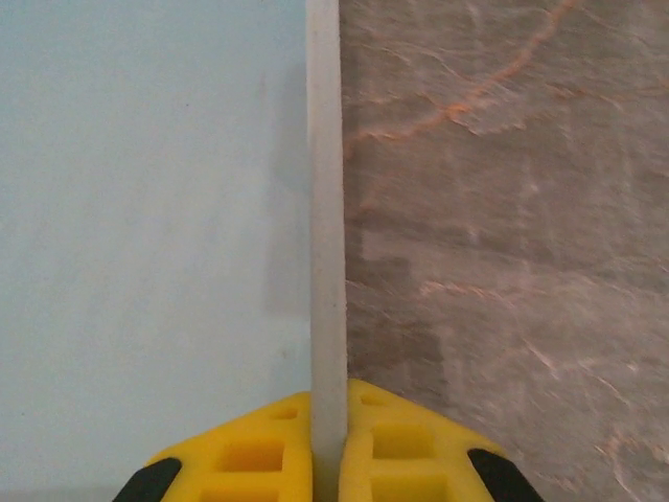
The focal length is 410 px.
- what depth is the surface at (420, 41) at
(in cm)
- 15.5 centimetres.
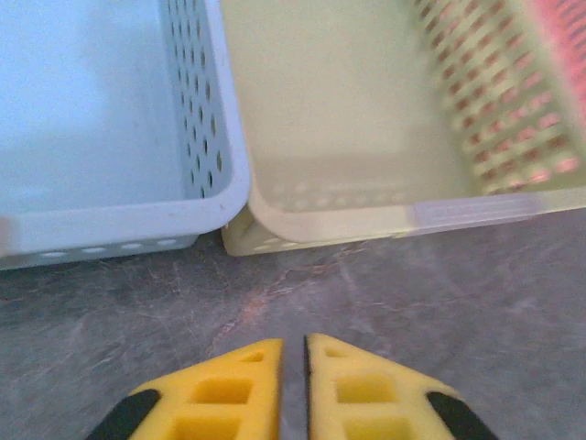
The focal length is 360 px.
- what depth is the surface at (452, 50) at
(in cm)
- 28.2 centimetres.
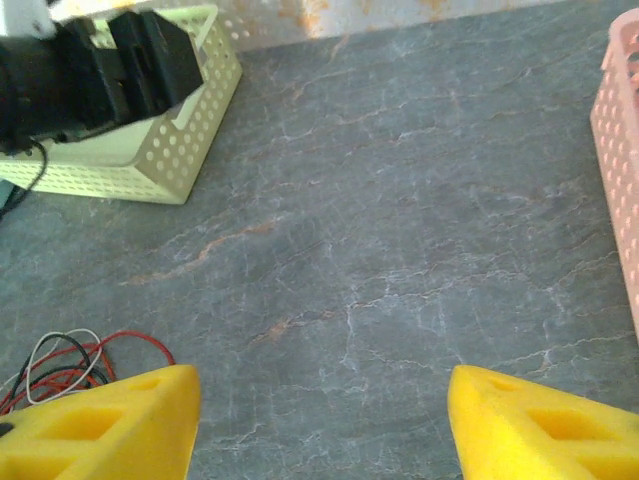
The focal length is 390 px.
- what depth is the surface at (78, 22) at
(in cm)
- 22.4 centimetres.
